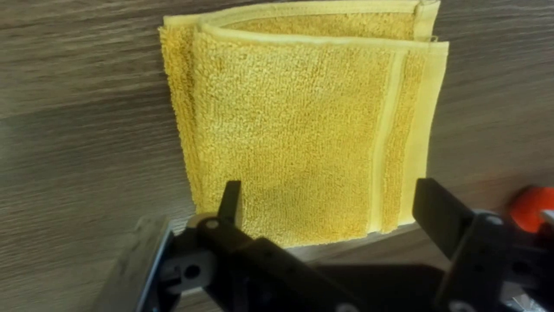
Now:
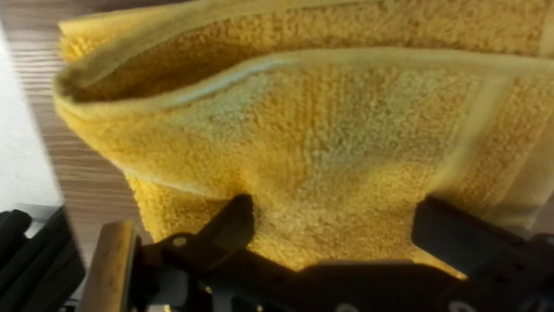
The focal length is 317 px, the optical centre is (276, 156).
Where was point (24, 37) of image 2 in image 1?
out of view
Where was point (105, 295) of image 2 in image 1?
on the gripper
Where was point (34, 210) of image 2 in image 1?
out of view
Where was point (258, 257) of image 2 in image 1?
on the gripper
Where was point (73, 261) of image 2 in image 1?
out of view
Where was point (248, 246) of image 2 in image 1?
on the gripper
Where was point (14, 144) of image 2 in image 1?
out of view
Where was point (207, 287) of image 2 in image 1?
on the gripper
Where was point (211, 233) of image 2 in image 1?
on the gripper
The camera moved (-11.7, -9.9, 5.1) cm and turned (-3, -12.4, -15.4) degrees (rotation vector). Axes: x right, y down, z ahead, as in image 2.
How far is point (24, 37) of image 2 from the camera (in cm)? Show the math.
Match in image 1: out of view, so can't triangulate
Depth by eye ≈ 12.0 cm
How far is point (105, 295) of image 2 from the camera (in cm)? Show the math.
Match in image 1: it moves with the camera, so can't triangulate
Depth by eye ≈ 7.9 cm
